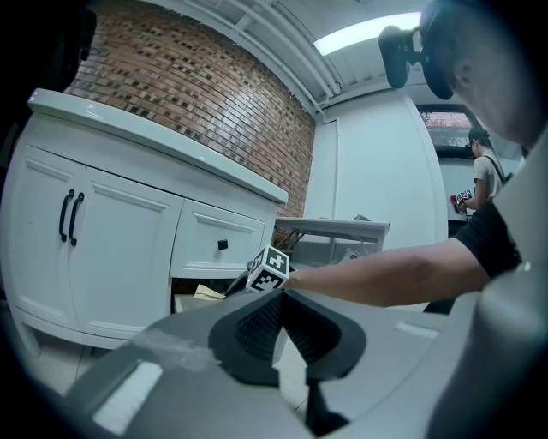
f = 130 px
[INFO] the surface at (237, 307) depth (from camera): 69 millimetres
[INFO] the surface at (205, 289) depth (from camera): 304 millimetres
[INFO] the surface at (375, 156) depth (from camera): 1031 millimetres
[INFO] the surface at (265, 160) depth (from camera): 1047 millimetres
